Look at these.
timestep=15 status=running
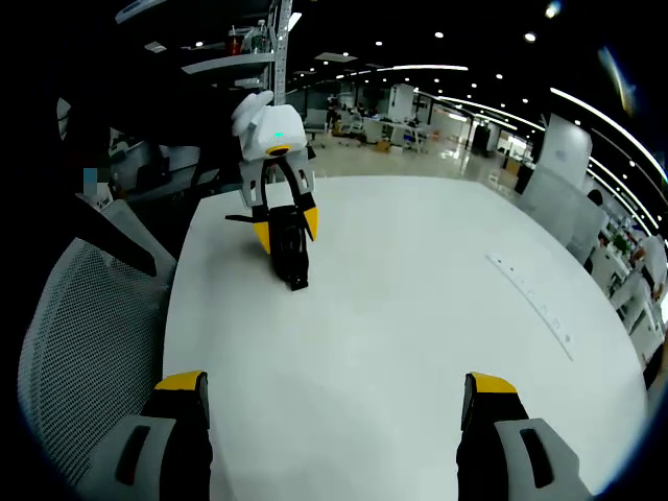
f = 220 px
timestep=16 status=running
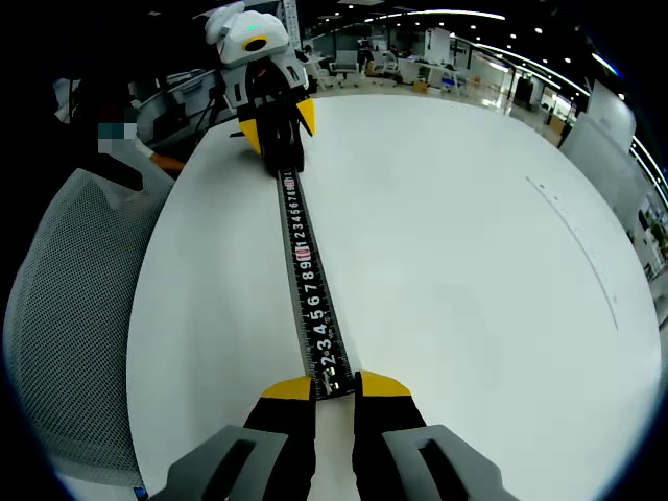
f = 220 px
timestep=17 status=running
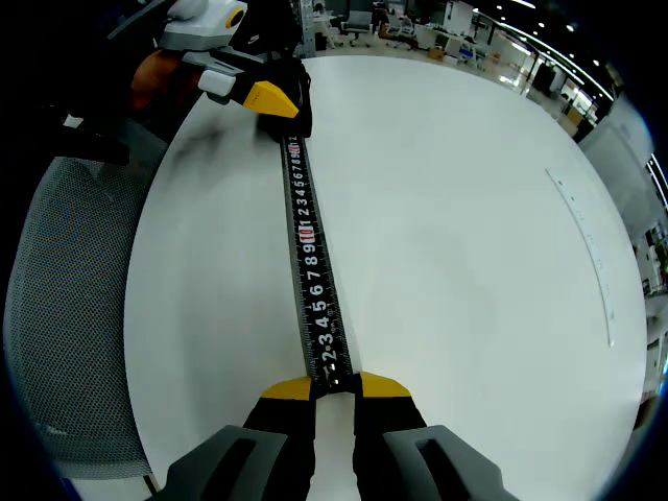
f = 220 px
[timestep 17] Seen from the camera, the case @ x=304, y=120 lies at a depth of 19 cm.
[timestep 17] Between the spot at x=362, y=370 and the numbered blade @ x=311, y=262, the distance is 7 cm.
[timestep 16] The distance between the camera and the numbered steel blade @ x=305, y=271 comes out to 16 cm.
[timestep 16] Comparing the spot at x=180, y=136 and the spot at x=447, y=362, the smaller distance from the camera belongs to the spot at x=447, y=362.
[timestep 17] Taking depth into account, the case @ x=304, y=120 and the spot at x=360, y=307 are 19 cm apart.
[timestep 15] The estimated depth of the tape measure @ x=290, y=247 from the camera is 28 cm.
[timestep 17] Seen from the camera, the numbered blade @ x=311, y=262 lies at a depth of 13 cm.
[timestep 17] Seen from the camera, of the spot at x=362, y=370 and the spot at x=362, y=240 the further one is the spot at x=362, y=240.
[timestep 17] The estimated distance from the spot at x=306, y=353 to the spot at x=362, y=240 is 9 cm.
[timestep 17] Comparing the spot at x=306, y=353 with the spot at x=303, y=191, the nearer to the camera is the spot at x=306, y=353.
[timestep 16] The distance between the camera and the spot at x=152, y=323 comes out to 15 cm.
